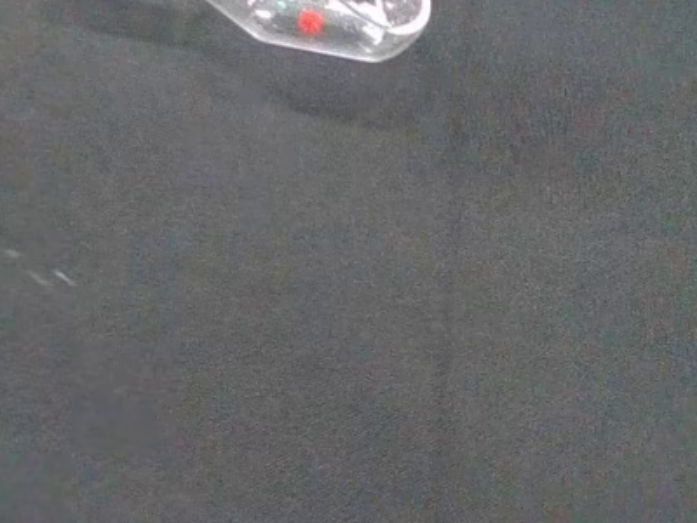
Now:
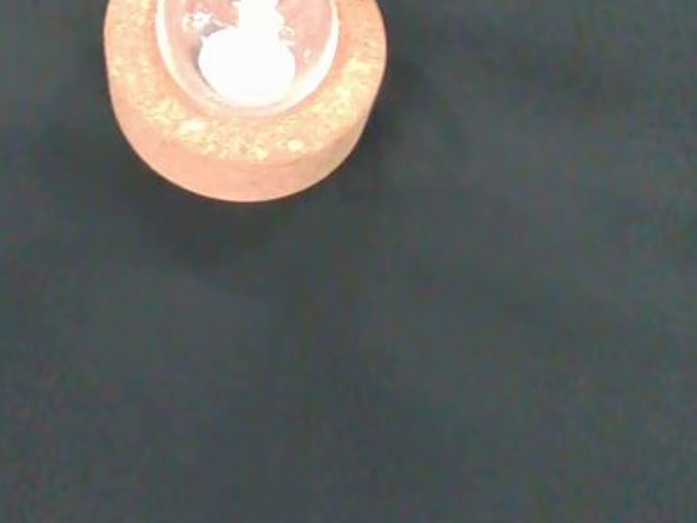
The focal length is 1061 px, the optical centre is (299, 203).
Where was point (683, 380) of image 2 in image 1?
out of view
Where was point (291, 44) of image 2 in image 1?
out of view
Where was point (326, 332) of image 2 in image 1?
out of view
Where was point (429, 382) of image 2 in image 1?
out of view
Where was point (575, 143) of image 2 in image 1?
out of view
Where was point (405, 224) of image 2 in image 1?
out of view
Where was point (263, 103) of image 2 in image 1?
out of view
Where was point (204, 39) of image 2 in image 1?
out of view
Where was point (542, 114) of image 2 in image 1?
out of view
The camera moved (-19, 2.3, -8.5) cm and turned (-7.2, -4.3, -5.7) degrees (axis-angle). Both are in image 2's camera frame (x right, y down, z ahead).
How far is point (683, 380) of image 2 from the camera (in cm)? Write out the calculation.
Match in image 1: out of view, so can't triangulate
Estimated depth ≈ 30.0 cm
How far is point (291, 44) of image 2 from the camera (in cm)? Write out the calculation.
Match in image 1: out of view, so can't triangulate
Estimated depth ≈ 27.9 cm
